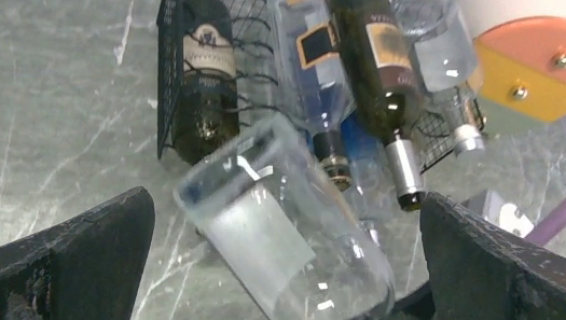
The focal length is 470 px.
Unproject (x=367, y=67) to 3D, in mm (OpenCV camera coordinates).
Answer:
(92, -101, 498)

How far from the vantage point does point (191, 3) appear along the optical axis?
0.566 meters

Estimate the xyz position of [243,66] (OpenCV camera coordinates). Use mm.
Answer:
(-54, -129, 640)

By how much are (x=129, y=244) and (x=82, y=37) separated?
50.9 cm

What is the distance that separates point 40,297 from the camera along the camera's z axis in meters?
0.085

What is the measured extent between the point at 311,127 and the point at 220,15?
0.213 metres

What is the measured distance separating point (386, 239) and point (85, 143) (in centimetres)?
38.0

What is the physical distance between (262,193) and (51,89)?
34.0cm

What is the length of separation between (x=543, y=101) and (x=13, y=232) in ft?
2.250

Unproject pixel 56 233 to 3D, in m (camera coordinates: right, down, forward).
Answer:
(-0.049, 0.016, 0.103)

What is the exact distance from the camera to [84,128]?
0.516 meters

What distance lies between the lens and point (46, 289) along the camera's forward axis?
0.087m

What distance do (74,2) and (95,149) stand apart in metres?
0.206

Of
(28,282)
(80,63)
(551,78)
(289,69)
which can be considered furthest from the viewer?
(551,78)

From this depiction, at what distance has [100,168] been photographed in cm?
50.4

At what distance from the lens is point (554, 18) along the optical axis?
54.6 centimetres

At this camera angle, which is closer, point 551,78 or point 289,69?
point 289,69

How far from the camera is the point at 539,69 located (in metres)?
0.605

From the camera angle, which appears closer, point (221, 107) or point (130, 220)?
point (130, 220)

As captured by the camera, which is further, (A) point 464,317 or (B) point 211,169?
(B) point 211,169

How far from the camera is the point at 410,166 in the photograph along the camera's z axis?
0.469 meters

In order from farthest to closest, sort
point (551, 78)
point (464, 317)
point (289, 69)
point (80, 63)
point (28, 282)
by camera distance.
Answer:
point (551, 78) → point (80, 63) → point (289, 69) → point (464, 317) → point (28, 282)

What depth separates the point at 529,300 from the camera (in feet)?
0.259
